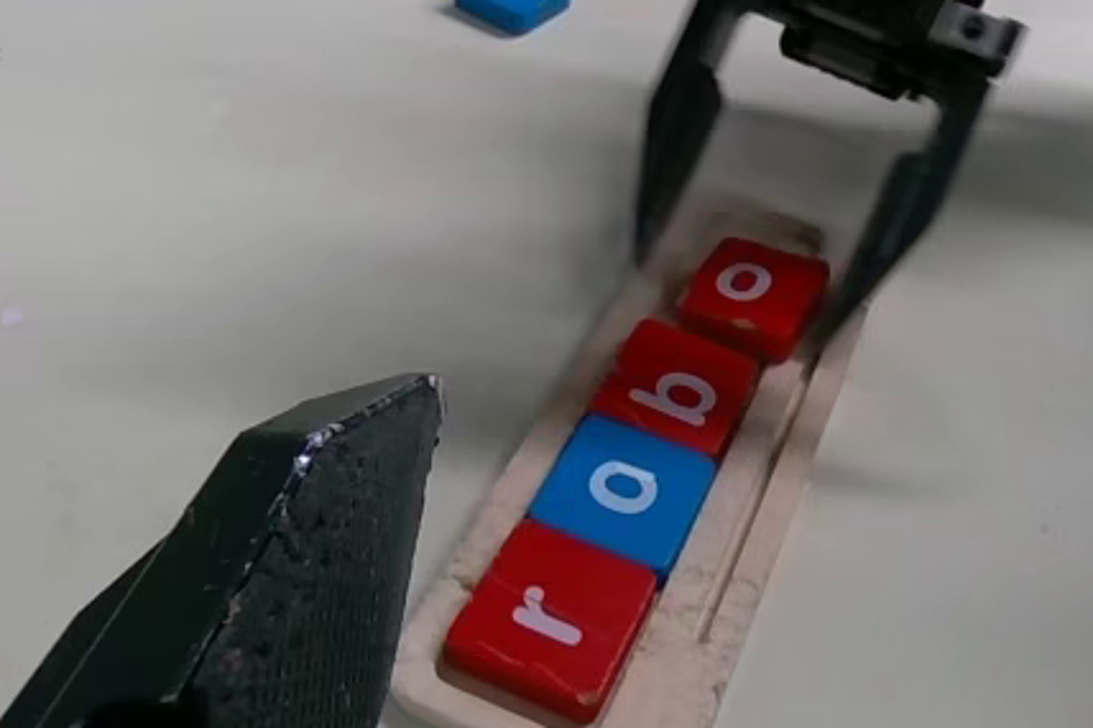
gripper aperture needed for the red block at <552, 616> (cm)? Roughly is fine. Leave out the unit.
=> 3
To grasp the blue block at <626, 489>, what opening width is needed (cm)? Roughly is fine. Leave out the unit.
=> 3
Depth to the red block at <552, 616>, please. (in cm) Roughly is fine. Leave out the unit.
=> 20
